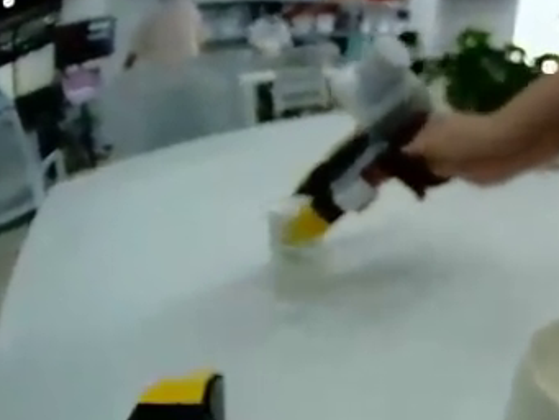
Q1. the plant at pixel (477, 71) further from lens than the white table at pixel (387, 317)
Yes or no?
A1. Yes.

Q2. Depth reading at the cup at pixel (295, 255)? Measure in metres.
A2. Close to 0.360 m.

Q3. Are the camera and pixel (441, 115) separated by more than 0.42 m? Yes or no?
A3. No.

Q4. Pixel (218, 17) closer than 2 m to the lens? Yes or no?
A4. No.

